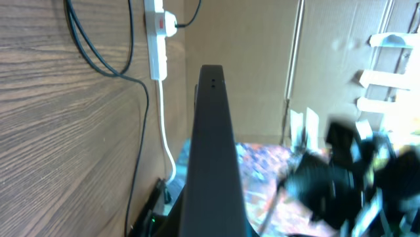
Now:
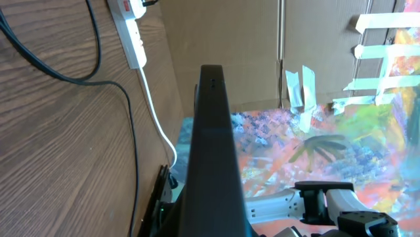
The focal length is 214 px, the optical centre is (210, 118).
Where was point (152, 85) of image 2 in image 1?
[165, 99]
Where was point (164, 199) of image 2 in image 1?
[156, 210]
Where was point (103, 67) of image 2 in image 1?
[130, 70]
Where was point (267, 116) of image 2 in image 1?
[268, 151]
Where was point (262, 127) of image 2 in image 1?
[261, 161]
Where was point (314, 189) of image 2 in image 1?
moved
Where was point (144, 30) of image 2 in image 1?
[168, 50]
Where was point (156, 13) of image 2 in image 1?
[181, 38]
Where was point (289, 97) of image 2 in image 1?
[291, 135]
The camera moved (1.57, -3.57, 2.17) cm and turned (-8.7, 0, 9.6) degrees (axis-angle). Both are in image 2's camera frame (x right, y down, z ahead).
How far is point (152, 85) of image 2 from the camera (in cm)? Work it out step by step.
Same point in image 1: (165, 99)
Lens distortion: small
Corrected for the turn = (165, 99) rotated by (8.7, 0, -9.6) degrees = (159, 74)
Disparity in y = 74 − 85 = -11 px
Pixels from centre = 74 − 118 = -44 px
Depth = (focal length × move down − pixels from centre × move ahead) / disparity = (214 × (-3.57) − (-44) × 2.17) / (-11) = (-763.98 − (-95.48)) / (-11) = -668.5 / (-11) = 60.8 cm
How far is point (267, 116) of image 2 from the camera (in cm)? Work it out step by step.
Same point in image 1: (268, 151)
Lens distortion: small
Corrected for the turn = (268, 151) rotated by (8.7, 0, -9.6) degrees = (269, 108)
Disparity in y = 108 − 116 = -8 px, too small to triangulate
Estimated depth ≈ 102.0 cm
